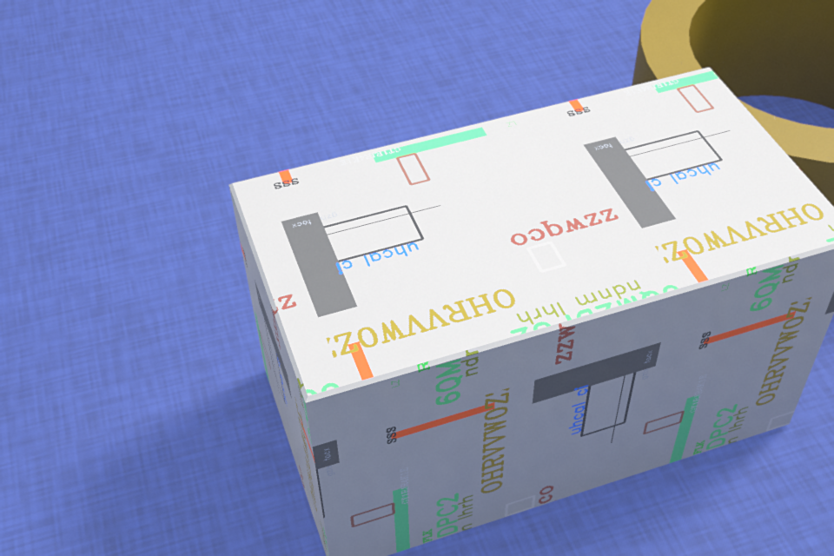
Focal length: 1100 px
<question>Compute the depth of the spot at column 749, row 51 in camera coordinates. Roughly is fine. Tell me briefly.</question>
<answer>That's 37 centimeters.</answer>
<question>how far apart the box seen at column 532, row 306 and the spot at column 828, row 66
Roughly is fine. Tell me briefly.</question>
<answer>I'd say 20 centimeters.</answer>
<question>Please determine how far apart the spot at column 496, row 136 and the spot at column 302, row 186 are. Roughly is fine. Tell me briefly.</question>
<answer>approx 5 centimeters</answer>
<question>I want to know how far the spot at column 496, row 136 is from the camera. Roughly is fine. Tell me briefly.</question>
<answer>The depth is 26 centimeters.</answer>
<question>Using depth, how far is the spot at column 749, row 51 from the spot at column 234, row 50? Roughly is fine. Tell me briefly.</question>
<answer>I'd say 18 centimeters.</answer>
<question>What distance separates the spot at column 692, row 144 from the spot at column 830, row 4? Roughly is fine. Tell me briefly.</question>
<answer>It comes to 13 centimeters.</answer>
